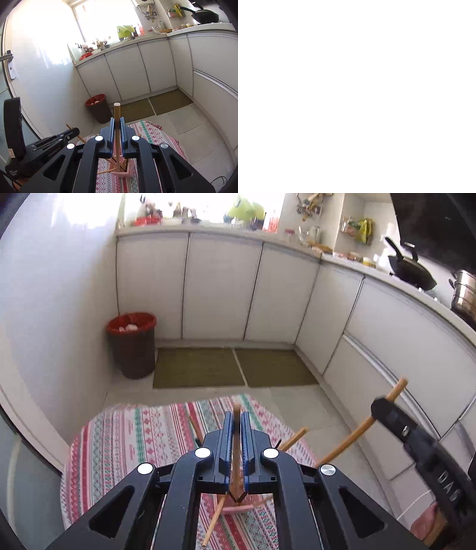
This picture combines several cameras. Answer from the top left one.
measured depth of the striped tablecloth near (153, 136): 42.0 cm
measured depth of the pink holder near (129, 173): 23.8 cm
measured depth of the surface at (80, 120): 87.8 cm
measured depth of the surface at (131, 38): 119.8 cm
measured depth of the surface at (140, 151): 6.1 cm
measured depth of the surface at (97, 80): 112.2 cm
